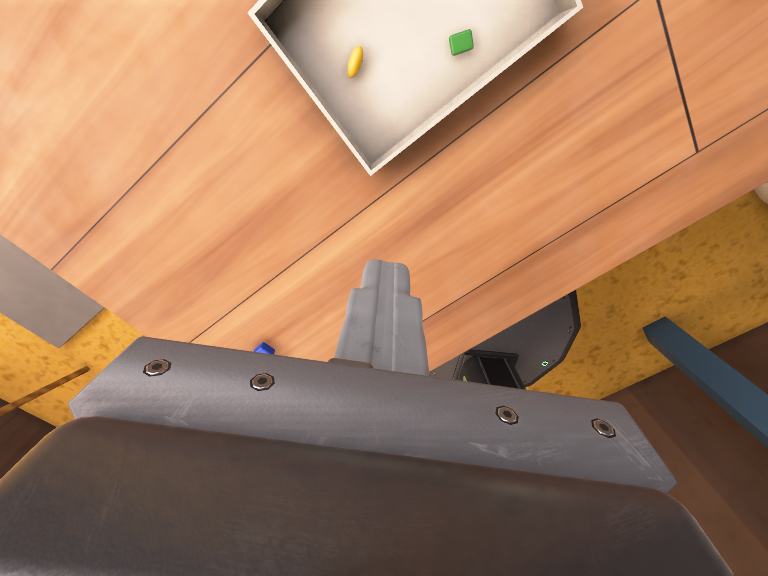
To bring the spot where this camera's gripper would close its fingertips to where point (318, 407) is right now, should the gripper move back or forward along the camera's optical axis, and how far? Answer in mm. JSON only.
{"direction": "back", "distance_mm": 98}

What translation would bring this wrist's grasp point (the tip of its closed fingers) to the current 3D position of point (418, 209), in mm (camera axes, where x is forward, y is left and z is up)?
(159, -32, 70)

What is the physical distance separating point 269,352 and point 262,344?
0.039ft

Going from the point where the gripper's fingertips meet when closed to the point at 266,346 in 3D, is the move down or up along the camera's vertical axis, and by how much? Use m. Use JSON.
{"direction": "down", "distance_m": 0.070}

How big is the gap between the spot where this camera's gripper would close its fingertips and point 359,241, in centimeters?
17.9

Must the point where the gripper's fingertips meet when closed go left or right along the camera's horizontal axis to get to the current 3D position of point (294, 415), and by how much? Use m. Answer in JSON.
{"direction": "left", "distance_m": 0.017}

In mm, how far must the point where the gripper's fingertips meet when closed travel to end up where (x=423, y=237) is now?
183

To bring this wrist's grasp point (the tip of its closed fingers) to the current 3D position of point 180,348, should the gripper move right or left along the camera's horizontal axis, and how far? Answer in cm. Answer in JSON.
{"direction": "left", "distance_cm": 4.4}

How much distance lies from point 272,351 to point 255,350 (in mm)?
18

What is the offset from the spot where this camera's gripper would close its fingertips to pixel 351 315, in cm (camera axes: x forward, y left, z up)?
(-4.8, 1.1, -1.3)

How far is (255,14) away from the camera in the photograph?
8.94 inches

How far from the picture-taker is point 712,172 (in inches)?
12.44

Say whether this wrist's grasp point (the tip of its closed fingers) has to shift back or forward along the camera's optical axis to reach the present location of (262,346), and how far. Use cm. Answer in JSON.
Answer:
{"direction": "forward", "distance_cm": 22.1}

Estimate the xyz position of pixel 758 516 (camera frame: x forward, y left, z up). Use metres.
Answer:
(1.040, -1.130, -0.690)

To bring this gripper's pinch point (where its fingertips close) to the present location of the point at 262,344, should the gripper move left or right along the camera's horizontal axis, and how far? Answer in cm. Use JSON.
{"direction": "left", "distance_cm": 13.7}

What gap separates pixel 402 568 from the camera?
0.147ft

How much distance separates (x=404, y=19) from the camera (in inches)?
9.82

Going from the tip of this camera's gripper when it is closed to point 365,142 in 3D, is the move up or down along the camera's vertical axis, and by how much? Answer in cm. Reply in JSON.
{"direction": "up", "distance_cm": 11.8}

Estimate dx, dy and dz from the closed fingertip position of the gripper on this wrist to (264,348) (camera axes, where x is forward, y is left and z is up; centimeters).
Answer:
(22.1, 13.4, -7.2)
